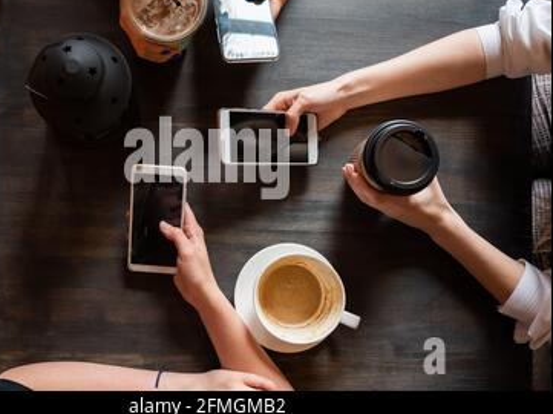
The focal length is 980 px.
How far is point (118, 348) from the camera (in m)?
1.320
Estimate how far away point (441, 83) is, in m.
1.334
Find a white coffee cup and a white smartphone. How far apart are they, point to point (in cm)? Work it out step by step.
White coffee cup: at (301, 299), depth ~ 129.0 cm
White smartphone: at (149, 215), depth ~ 130.9 cm
Difference across the image ~ 22.9 cm
Depth difference = 130.9 - 129.0 = 1.9 cm
Total distance = sqrt(difference across the image**2 + depth difference**2) = sqrt(22.9**2 + 1.9**2) = 23.0 cm
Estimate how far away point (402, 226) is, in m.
1.336
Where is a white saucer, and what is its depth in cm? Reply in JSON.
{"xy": [248, 293], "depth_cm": 130.0}
